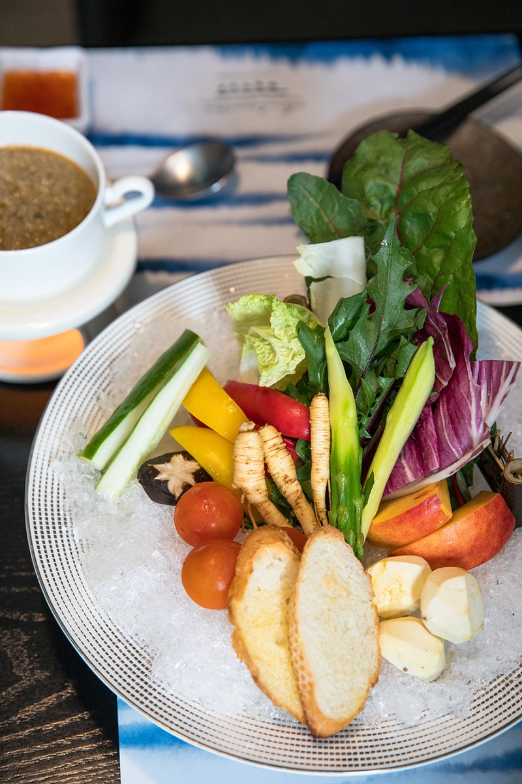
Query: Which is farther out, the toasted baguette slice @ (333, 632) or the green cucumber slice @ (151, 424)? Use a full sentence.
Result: Between the toasted baguette slice @ (333, 632) and the green cucumber slice @ (151, 424), the one lying at greater depth is the green cucumber slice.
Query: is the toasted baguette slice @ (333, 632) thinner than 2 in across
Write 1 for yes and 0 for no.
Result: 1
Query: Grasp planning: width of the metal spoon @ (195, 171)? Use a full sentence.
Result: Side to side, the width of the metal spoon @ (195, 171) is about 1.3 in.
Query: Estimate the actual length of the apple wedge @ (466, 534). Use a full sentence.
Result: The object referred to as the apple wedge @ (466, 534) is roughly 2.4 in long.
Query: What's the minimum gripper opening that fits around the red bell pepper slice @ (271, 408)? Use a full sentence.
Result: The physical width of the red bell pepper slice @ (271, 408) comes out to 0.7 in.
